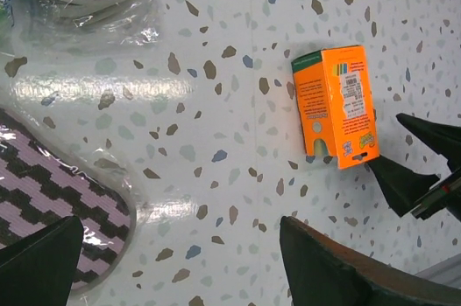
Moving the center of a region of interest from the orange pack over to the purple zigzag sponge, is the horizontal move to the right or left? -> Left
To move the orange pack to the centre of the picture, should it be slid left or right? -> Left
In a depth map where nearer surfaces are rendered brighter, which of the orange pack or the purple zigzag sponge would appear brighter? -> The purple zigzag sponge
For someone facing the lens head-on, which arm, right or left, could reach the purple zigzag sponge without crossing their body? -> Right
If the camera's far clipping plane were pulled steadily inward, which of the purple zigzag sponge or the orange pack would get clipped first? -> The orange pack
